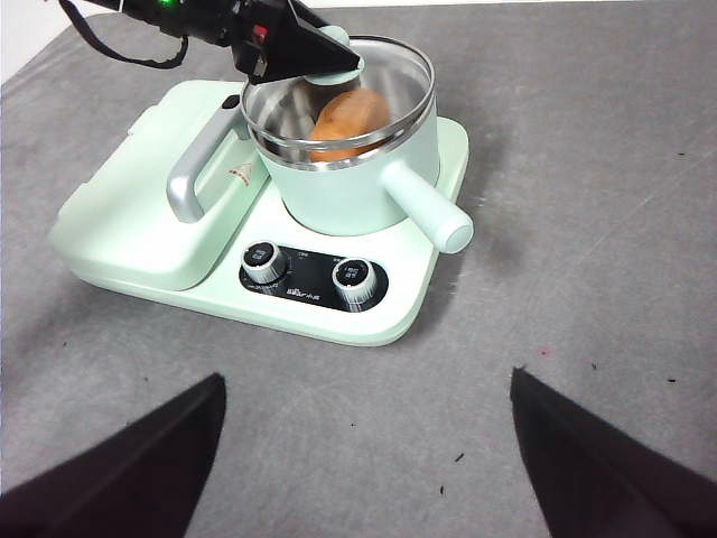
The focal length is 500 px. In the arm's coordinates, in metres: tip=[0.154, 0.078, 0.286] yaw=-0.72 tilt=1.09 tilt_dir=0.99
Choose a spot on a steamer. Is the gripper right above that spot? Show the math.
Steamer: at (346, 185)
Spot straight below the gripper: below the image
Error right in the image: about -0.052 m
Error up in the image: about 0.241 m
Image right, in the arm's axes = (cos(yaw), sin(yaw)) = (cos(-0.72), sin(-0.72)) = (0.752, -0.659)
Image up, in the arm's axes = (-sin(yaw), cos(yaw)) = (0.659, 0.752)
Move = error right * image right + error up * image up = -0.052 * (0.752, -0.659) + 0.241 * (0.659, 0.752) = (0.120, 0.215) m
New position = tip + move = (0.154, 0.078) + (0.120, 0.215) = (0.274, 0.293) m
Length of the move = sqrt(0.120^2 + 0.215^2) = 0.246 m
Lined up (within 0.02 m)? 0.246 >= 0.02, so no
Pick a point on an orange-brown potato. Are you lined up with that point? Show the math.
Orange-brown potato: at (348, 117)
Spot straight below the gripper: below the image
Error right in the image: about -0.046 m
Error up in the image: about 0.298 m
Image right, in the arm's axes = (cos(yaw), sin(yaw)) = (cos(-0.72), sin(-0.72)) = (0.752, -0.659)
Image up, in the arm's axes = (-sin(yaw), cos(yaw)) = (0.659, 0.752)
Move = error right * image right + error up * image up = -0.046 * (0.752, -0.659) + 0.298 * (0.659, 0.752) = (0.162, 0.254) m
New position = tip + move = (0.154, 0.078) + (0.162, 0.254) = (0.316, 0.332) m
Length of the move = sqrt(0.162^2 + 0.254^2) = 0.301 m
Lined up (within 0.02 m)? 0.301 >= 0.02, so no
